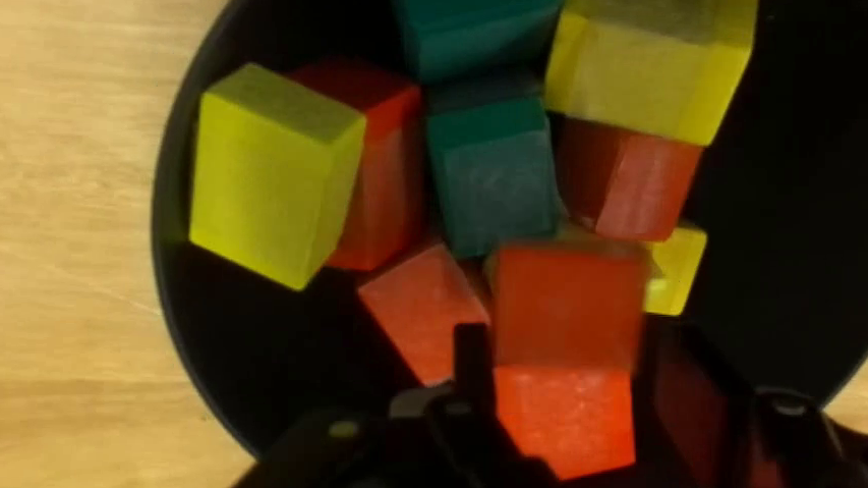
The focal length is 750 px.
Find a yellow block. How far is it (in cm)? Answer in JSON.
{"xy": [281, 137], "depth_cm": 14.0}
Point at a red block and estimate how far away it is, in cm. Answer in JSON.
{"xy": [385, 216], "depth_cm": 17.3}
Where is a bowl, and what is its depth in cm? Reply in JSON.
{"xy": [814, 196], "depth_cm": 19.0}
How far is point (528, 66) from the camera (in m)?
0.172
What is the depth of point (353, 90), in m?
0.160
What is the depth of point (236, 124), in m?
0.141
